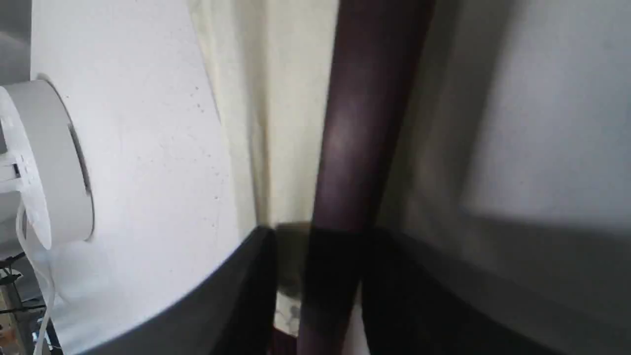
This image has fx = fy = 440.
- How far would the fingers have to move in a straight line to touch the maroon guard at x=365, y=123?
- From the fingertips, the distance to the maroon guard at x=365, y=123 comes to 2.0 inches.
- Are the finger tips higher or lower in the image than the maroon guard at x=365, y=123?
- In the image, the finger tips appear lower than the maroon guard at x=365, y=123.
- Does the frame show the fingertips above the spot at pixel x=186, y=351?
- Yes.
